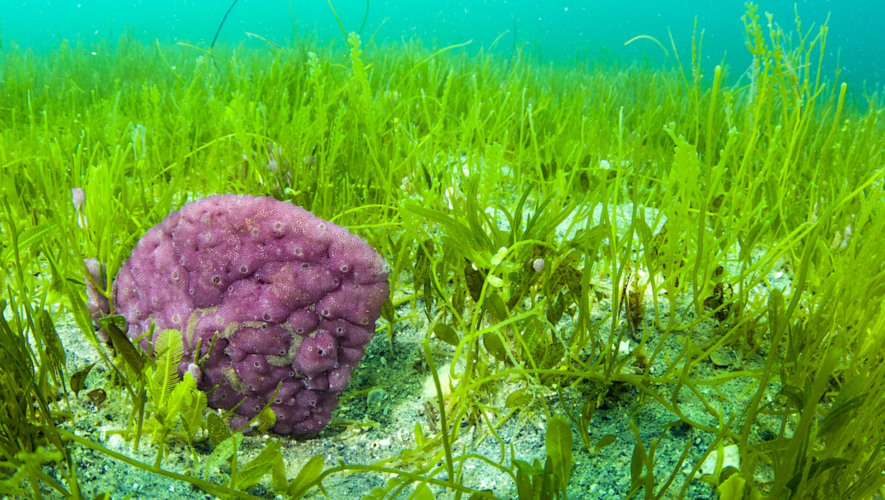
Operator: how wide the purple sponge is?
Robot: 5.7 inches.
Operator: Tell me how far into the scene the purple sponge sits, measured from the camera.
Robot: 13.9 inches.
